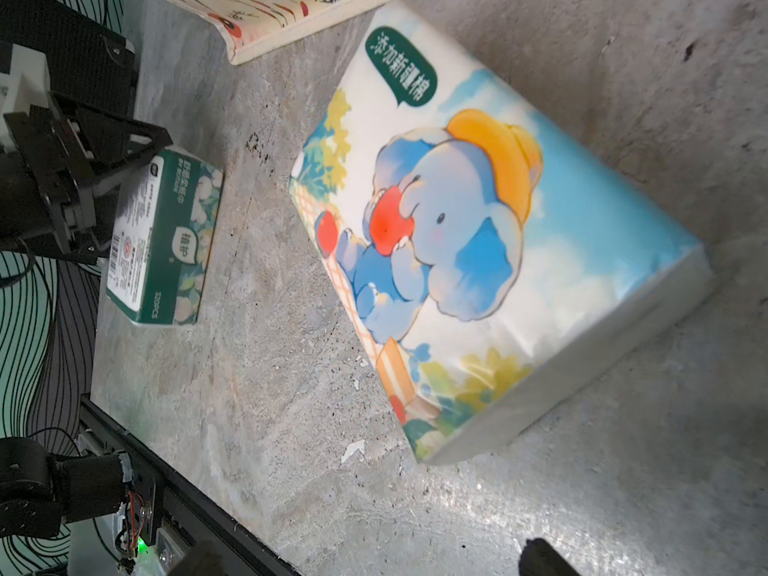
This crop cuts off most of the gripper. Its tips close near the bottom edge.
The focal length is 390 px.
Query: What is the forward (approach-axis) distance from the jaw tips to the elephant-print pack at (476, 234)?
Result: Approx. 5.3 cm.
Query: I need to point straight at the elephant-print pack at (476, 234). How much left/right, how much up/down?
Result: Needs 3.3 cm right and 6.2 cm up to point at the elephant-print pack at (476, 234).
